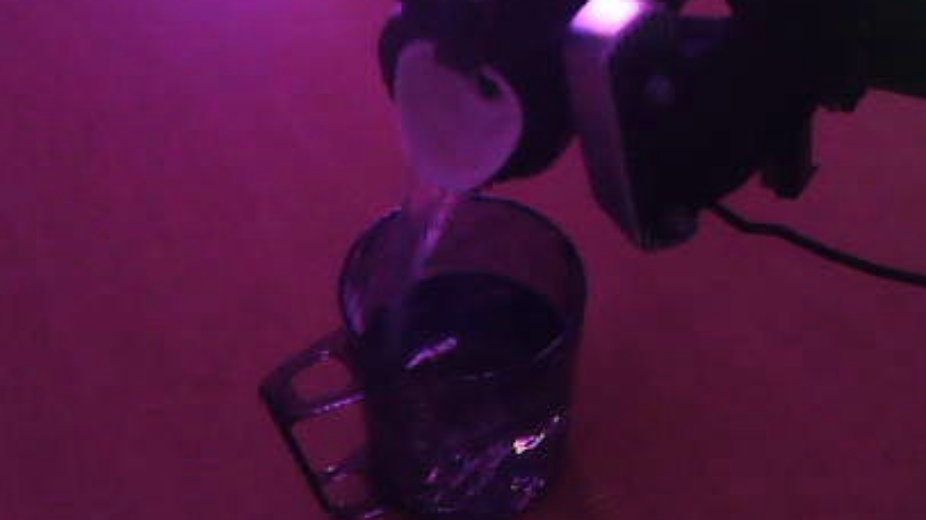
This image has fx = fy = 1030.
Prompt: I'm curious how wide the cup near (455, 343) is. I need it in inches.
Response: 3.2

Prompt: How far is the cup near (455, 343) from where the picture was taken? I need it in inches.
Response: 13.7

